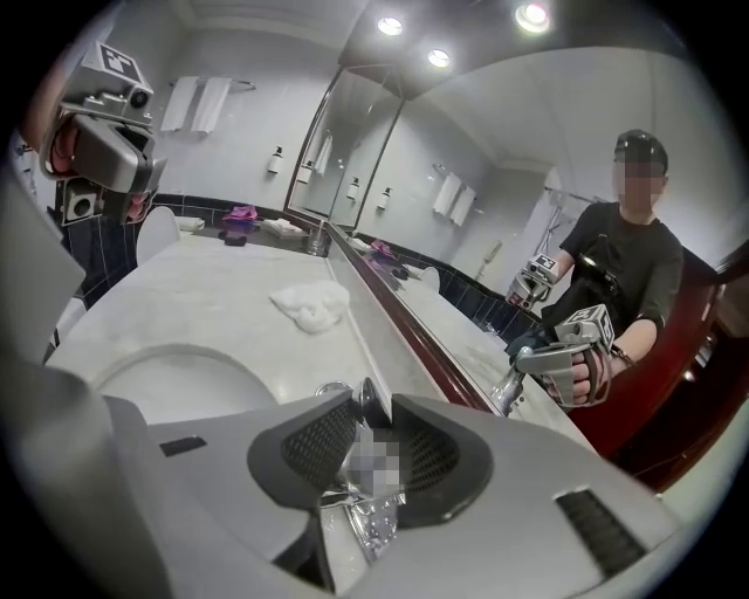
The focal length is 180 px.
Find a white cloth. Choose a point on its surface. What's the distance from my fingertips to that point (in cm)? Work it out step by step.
Where the fingertips would meet: at (365, 385), depth ≈ 10.7 cm
White cloth: at (316, 307), depth ≈ 35.2 cm
Forward = object depth - fingertip depth = 35.2 - 10.7 = 24.5 cm
Right of the fingertips ≈ -11.6 cm
Down from the fingertips ≈ -4.4 cm
Straight-line distance = √(forward² + right² + down²) = √(24.5² + (-11.6)² + (-4.4)²) = 27.5 cm
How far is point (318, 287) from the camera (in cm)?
42.0
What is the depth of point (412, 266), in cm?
166.4
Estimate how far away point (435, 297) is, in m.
0.885
